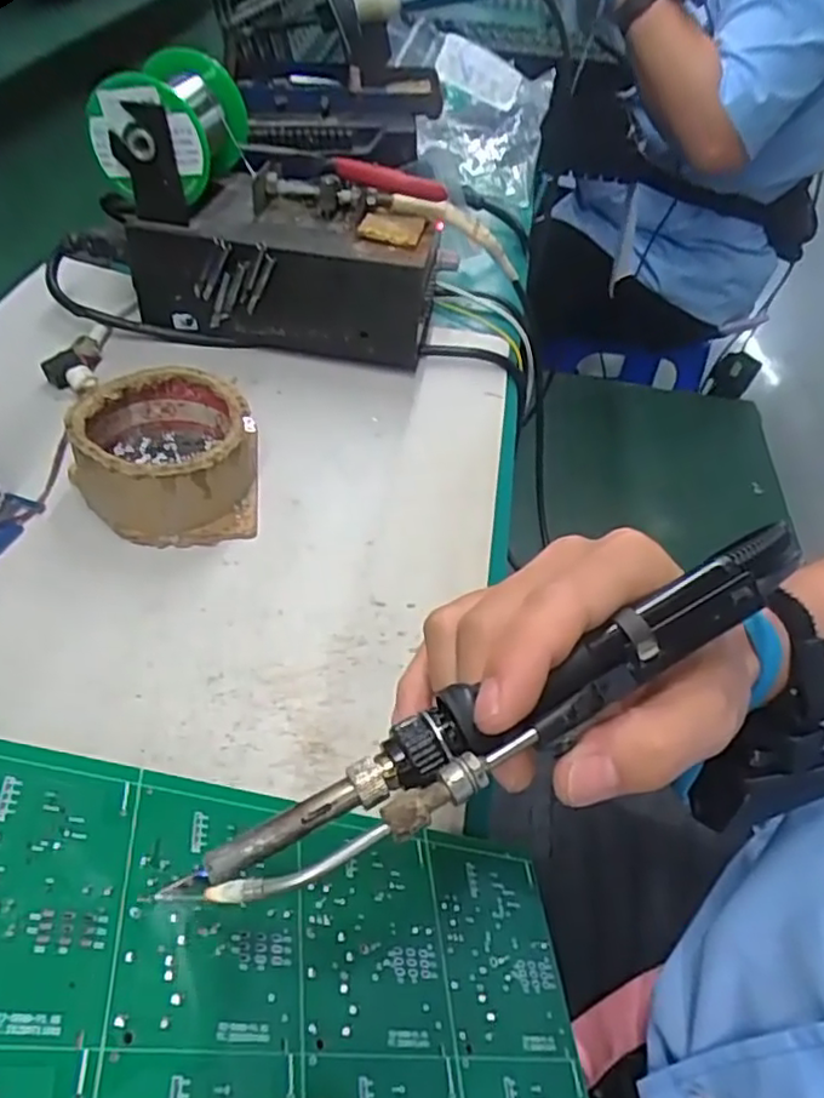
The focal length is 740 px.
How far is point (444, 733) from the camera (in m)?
0.203
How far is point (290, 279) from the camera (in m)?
0.430
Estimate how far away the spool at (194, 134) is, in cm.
42.8
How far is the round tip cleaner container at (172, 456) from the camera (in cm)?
37.1
